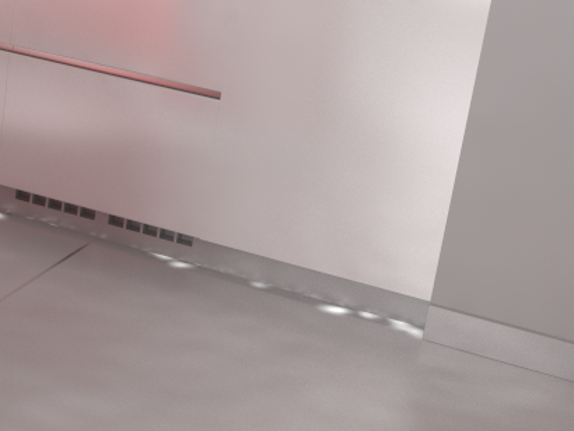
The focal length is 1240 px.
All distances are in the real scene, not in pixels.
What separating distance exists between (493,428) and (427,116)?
724mm

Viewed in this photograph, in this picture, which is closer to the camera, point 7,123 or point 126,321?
point 126,321

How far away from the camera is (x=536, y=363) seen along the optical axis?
2.99 m

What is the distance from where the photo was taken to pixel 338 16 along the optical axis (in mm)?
2921

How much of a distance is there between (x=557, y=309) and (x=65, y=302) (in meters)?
1.14

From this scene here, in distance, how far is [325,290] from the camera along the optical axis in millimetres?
3173

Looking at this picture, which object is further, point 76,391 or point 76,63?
point 76,63

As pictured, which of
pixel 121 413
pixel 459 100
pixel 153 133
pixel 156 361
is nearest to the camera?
pixel 121 413

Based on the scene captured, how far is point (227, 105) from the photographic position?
10.1 ft

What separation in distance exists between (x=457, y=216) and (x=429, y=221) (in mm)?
68

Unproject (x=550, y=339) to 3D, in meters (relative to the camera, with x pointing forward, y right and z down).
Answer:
(2.96, 0.60, 0.28)

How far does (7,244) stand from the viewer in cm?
318

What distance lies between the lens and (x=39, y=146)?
325cm

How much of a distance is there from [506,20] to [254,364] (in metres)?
0.95

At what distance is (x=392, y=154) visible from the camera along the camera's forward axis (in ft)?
9.75

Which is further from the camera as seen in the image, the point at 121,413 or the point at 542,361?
the point at 542,361

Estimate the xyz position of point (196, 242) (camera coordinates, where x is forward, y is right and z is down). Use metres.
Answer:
(3.25, -0.24, 0.07)

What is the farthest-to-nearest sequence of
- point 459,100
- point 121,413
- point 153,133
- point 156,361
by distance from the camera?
point 153,133, point 459,100, point 156,361, point 121,413

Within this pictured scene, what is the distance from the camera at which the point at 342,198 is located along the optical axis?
3.04 meters

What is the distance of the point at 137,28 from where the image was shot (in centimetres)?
308

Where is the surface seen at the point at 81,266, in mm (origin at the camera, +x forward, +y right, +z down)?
(3125, -519, 130)

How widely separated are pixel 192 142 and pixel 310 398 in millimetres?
780

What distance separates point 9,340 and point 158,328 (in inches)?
14.2
